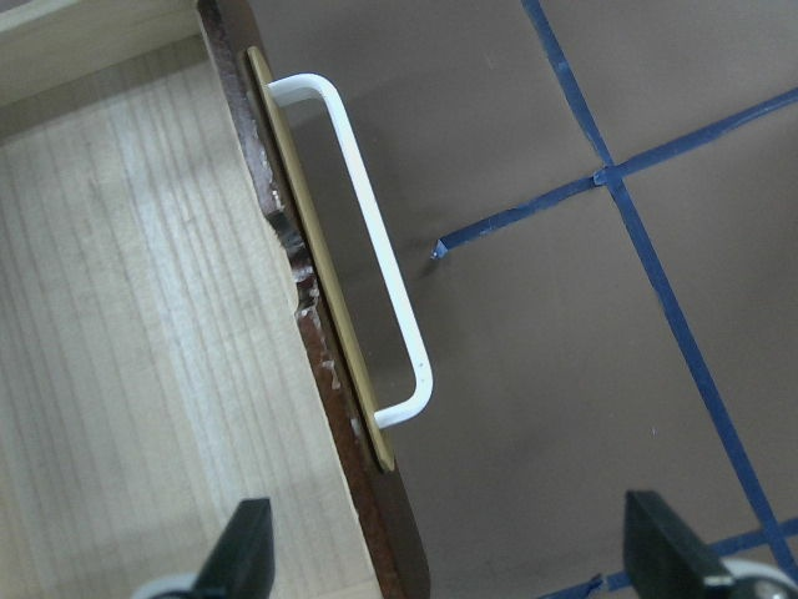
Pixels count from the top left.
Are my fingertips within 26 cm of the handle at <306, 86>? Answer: Yes.
